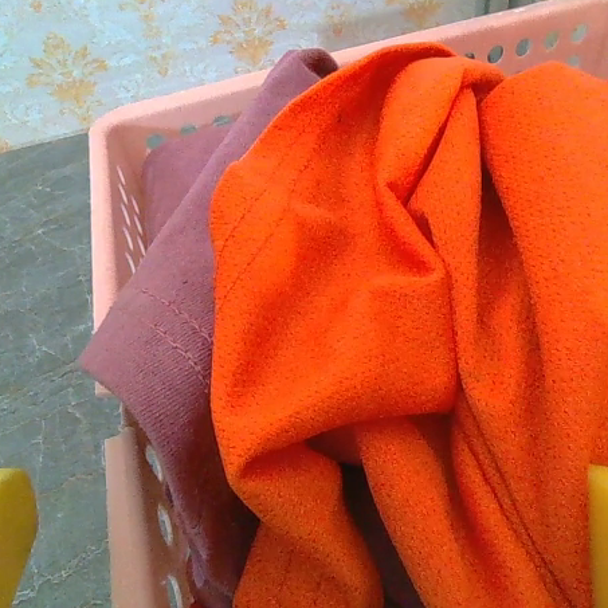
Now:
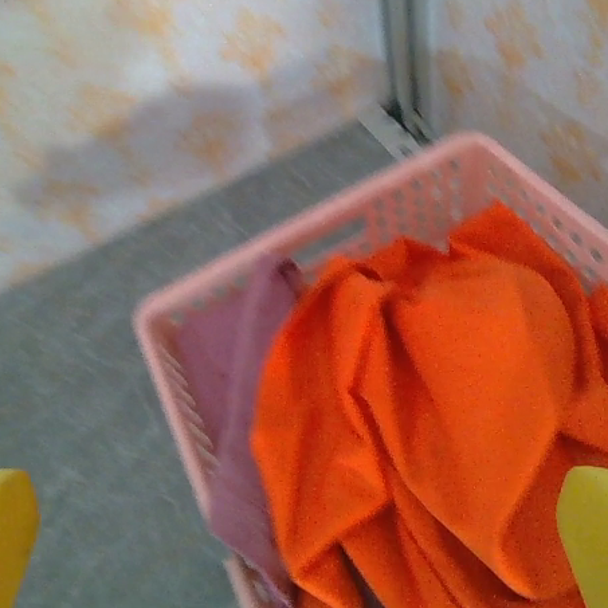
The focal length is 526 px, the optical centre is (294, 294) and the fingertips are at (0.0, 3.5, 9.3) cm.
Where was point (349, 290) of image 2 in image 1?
[422, 69]
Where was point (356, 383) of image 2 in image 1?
[413, 183]
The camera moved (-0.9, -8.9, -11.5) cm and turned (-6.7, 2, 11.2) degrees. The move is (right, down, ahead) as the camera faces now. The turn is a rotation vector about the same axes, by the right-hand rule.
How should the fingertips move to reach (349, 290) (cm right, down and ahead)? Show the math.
Match in image 1: (422, 69)
Lens distortion: small
With the camera's turn undone = (422, 69) rotated by (6.7, -2, -11.2) degrees = (355, -26)
Disparity in y = -26 − 290 = -316 px
Pixels from centre = -26 − 294 = -320 px
Depth = (focal length × move down − pixels from centre × move ahead) / disparity = (526 × (-8.9) − (-320) × (-11.5)) / (-316) = (-4681.4 − 3680) / (-316) = -8361.4 / (-316) = 26.5 cm
Right of the camera = (x − centre x) × depth / focal length = (349 − 294) × 26.5 / 526 = 2.8 cm
Down from the camera = (y − centre y) × depth / focal length = (290 − 294) × 26.5 / 526 = -0.2 cm
From the fingertips = (right, down, depth) − fingertips = (2.8, -0.2, 26.5) − (0.0, 3.5, 9.3) = (2.8, -3.7, 17.2) cm
Would closing now pinch that exact spot? no
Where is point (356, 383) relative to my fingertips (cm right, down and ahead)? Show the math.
Match in image 1: (413, 183)
Lens distortion: small
With the camera's turn undone = (413, 183) rotated by (6.7, -2, -11.2) degrees = (367, 98)
Disparity in y = 98 − 383 = -285 px
Pixels from centre = 98 − 294 = -196 px
Depth = (focal length × move down − pixels from centre × move ahead) / disparity = (526 × (-8.9) − (-196) × (-11.5)) / (-285) = (-4681.4 − 2254) / (-285) = -6935.4 / (-285) = 24.3 cm
Right of the camera = (x − centre x) × depth / focal length = (356 − 294) × 24.3 / 526 = 2.9 cm
Down from the camera = (y − centre y) × depth / focal length = (383 − 294) × 24.3 / 526 = 4.1 cm
From the fingertips = (right, down, depth) − fingertips = (2.9, 4.1, 24.3) − (0.0, 3.5, 9.3) = (2.9, 0.6, 15.0) cm
Would closing now pinch that exact spot? no
